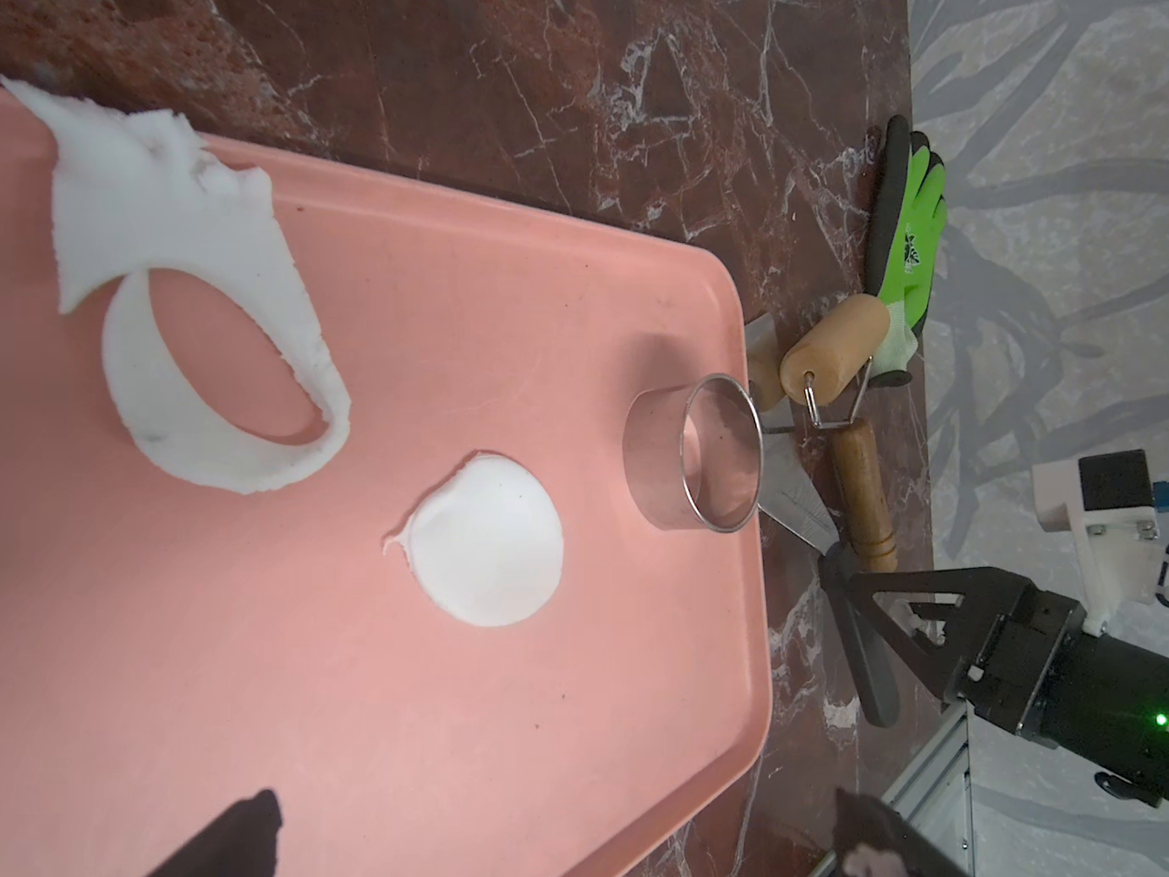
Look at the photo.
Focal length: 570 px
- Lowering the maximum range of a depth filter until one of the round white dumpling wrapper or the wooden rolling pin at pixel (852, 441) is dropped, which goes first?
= the wooden rolling pin
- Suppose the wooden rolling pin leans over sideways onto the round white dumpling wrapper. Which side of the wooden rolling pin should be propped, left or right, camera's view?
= left
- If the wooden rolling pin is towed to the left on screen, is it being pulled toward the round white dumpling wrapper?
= yes
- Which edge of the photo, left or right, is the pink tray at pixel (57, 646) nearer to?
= left
